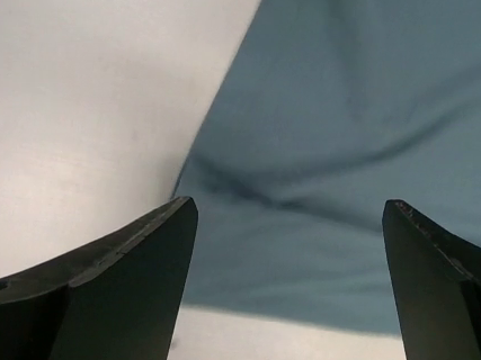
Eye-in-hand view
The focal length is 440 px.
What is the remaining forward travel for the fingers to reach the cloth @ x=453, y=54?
17.3 cm

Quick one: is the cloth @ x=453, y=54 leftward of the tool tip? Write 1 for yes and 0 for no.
0

